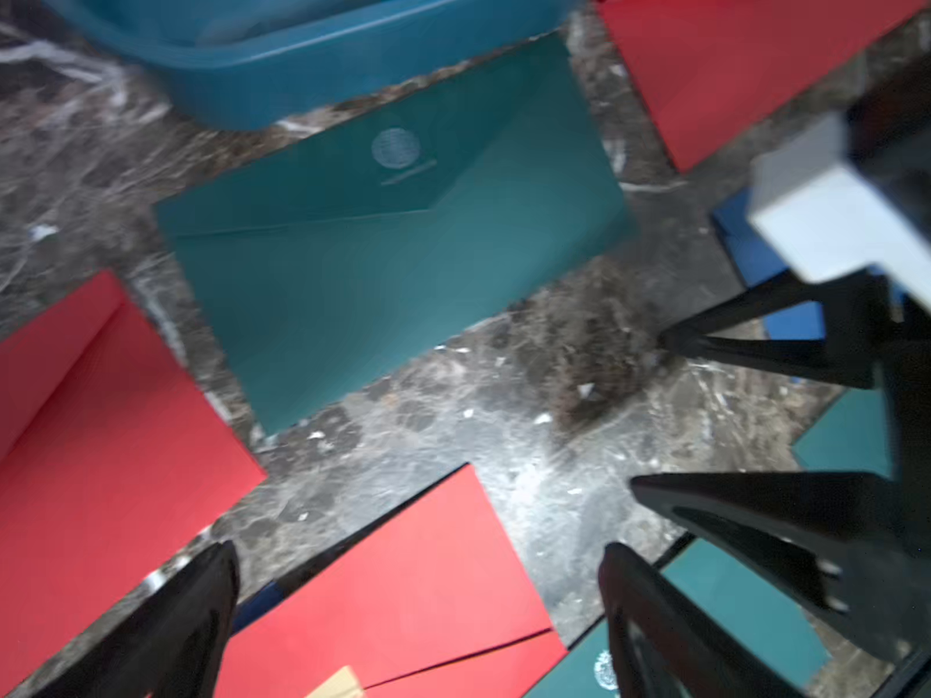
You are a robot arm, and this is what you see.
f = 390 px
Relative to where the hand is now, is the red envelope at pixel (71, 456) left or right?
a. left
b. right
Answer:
a.
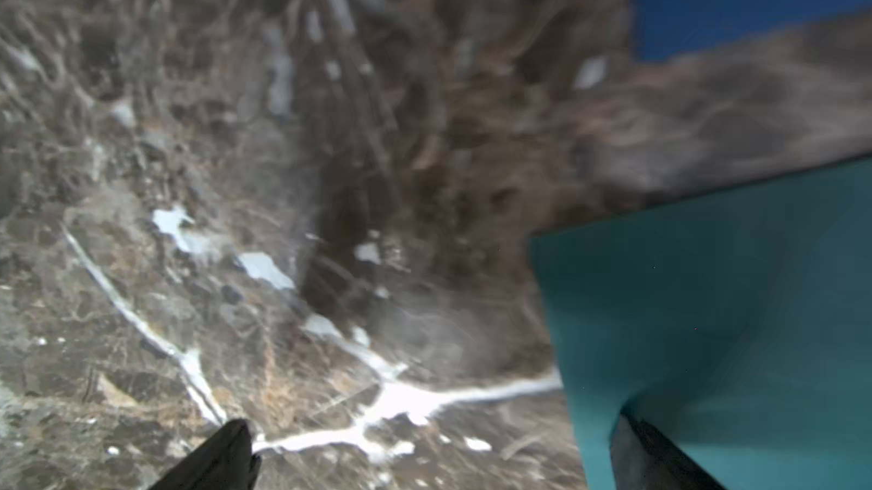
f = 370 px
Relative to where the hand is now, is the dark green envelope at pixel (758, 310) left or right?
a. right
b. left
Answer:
a.
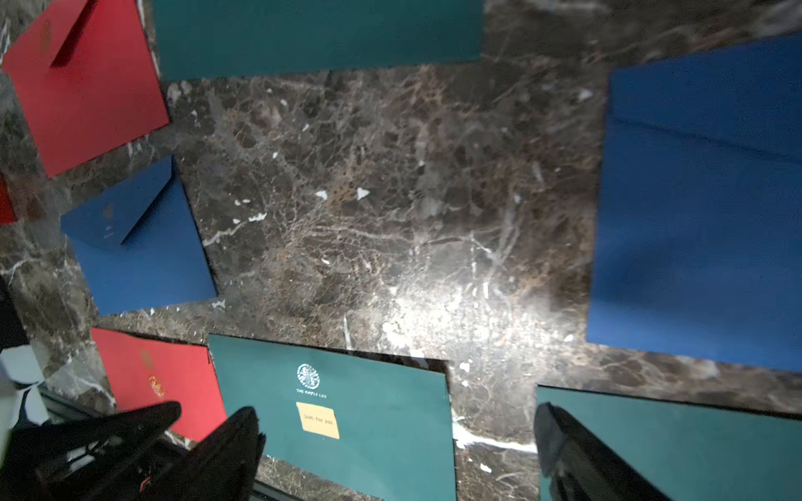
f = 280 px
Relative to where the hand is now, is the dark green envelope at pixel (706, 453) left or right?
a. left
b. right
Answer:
b.
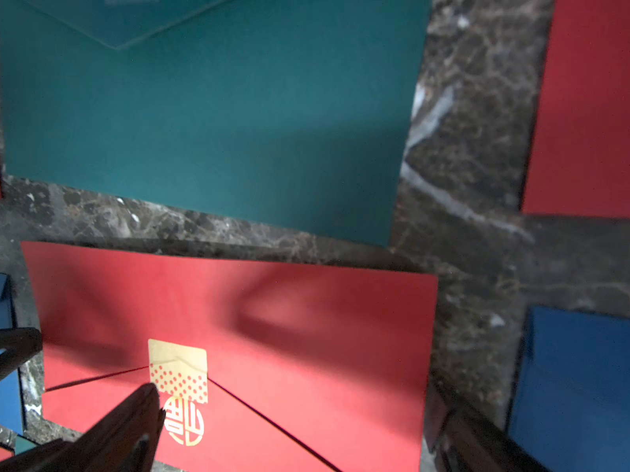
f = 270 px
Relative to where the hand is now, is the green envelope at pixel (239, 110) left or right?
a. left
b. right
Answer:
a.
